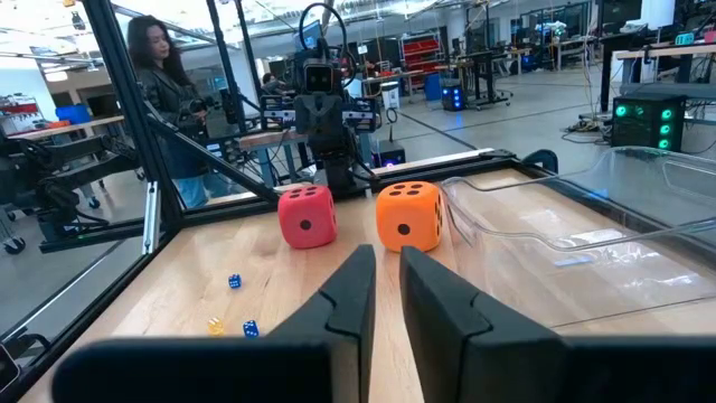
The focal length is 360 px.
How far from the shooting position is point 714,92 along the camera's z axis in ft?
9.180

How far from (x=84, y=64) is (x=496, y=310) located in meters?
5.344

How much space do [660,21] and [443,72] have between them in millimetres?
2494

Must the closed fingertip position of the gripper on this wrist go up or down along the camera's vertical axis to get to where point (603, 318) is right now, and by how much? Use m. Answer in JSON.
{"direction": "down", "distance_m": 0.090}

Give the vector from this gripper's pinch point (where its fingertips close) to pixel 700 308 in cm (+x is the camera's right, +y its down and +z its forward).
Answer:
(29.8, 7.8, 21.4)

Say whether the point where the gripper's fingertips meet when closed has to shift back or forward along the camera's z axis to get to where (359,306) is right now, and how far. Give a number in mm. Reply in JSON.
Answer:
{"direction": "back", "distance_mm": 40}

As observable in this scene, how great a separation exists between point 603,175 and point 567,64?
5.679 metres

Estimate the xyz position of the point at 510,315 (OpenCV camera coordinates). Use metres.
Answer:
(0.028, 0.021, 0.065)

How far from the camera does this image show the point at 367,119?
598 millimetres

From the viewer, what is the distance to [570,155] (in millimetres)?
3283

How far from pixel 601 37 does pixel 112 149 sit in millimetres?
4301

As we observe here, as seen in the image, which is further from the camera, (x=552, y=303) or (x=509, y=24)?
(x=509, y=24)

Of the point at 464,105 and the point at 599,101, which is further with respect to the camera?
the point at 464,105

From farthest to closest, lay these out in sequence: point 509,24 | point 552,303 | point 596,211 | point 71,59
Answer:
point 509,24
point 71,59
point 596,211
point 552,303

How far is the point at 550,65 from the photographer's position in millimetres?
5152

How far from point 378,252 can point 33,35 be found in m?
5.080

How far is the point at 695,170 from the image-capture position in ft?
1.208

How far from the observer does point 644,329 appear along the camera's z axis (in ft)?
1.021

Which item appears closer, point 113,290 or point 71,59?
point 113,290

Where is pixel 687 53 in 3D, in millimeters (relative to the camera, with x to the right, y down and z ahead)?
(2546, -1133, 2770)

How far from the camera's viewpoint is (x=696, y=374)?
0.036m

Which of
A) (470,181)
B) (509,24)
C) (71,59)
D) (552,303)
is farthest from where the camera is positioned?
(509,24)

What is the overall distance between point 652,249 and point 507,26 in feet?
17.957

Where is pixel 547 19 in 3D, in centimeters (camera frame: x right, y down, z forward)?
(261.2, -247.1, 491.3)

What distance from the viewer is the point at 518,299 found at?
37.6 cm

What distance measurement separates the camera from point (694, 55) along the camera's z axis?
118.19 inches

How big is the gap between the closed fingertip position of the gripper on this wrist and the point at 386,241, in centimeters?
40.1
